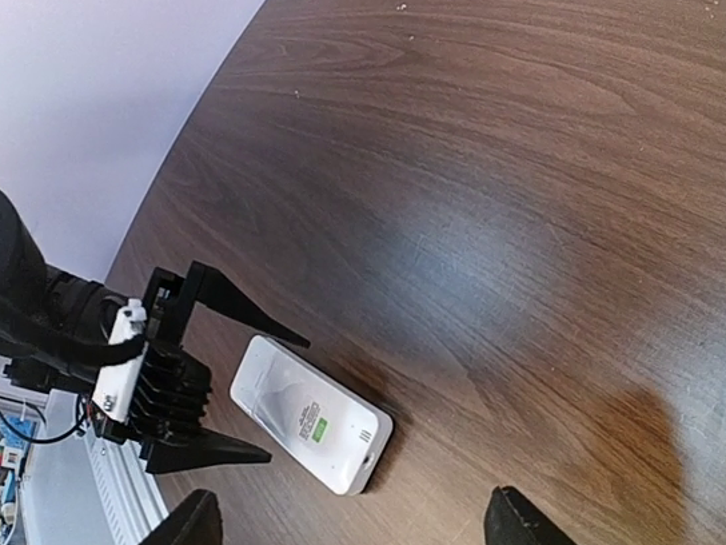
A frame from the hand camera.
The off-center distance of the white remote control from the gripper centerline is 0.009 metres left.
The approach depth from the fingertips to the white remote control is about 0.133 metres.
